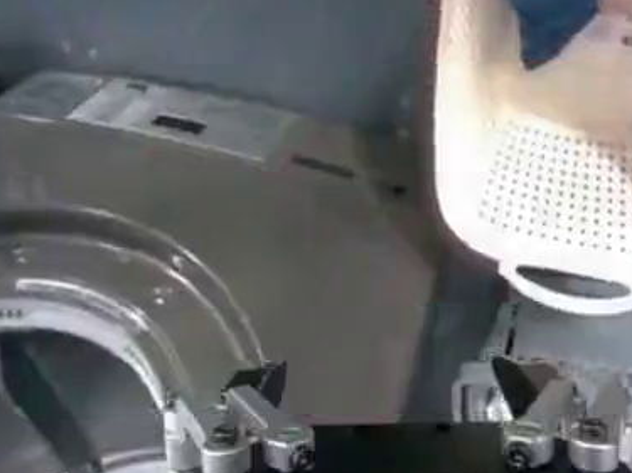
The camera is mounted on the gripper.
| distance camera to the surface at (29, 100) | 738 mm |
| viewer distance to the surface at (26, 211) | 581 mm |
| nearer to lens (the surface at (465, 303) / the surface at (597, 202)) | The surface at (597, 202) |
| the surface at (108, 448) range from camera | 826 mm |
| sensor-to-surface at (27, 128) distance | 686 mm |
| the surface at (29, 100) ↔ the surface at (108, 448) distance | 490 mm |
